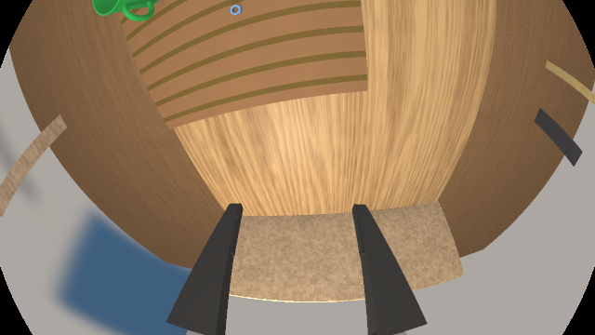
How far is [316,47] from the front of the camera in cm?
26.4

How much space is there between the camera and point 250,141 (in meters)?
0.40

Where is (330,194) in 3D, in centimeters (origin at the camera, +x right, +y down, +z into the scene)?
(8.8, 7.3, 51.3)

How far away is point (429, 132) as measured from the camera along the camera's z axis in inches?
14.02

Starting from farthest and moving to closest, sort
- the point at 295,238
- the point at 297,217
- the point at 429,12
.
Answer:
the point at 297,217, the point at 295,238, the point at 429,12

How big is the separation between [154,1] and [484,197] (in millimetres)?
3065

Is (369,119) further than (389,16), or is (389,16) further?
(369,119)

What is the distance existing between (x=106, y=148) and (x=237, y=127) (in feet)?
7.14

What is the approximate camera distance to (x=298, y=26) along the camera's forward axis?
241 mm

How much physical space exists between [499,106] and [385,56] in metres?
1.58

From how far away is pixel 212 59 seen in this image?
277mm

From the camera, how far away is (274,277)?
17.79 inches

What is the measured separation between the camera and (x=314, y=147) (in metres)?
0.41

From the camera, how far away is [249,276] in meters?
0.46

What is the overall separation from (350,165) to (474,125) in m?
1.40

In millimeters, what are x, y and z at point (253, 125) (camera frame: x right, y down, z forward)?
(-88, -84, 374)

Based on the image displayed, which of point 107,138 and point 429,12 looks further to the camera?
point 107,138
